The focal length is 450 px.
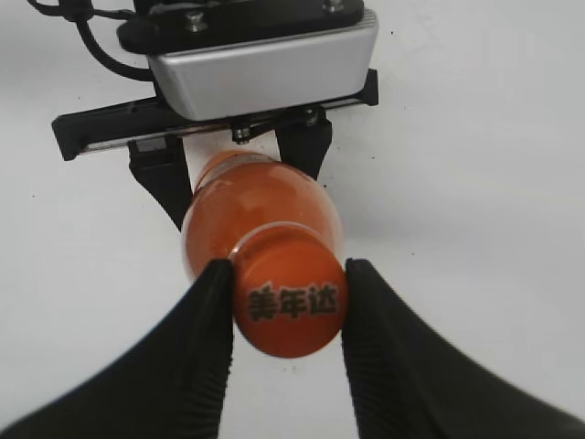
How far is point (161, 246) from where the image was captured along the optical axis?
334mm

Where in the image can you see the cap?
(290, 296)

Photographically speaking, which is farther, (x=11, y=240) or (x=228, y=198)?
(x=11, y=240)

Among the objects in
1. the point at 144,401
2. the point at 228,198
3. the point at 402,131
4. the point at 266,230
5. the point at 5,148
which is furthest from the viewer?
the point at 402,131

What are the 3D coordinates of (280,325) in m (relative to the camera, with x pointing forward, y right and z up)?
(0.109, -0.004, -0.030)

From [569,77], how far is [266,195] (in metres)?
0.348

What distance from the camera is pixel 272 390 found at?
1.206 ft

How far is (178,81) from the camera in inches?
5.33

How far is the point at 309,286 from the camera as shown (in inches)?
4.25

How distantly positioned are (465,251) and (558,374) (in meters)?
0.158

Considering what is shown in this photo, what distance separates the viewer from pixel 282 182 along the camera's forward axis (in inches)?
6.14

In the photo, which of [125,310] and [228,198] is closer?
[228,198]

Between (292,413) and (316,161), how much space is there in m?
0.242

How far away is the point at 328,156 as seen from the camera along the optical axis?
353 millimetres

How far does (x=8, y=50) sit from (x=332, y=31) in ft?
0.845

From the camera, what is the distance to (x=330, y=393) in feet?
1.239

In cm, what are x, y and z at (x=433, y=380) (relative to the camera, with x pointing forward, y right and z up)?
(6.8, 2.1, -2.7)

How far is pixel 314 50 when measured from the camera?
0.461 ft
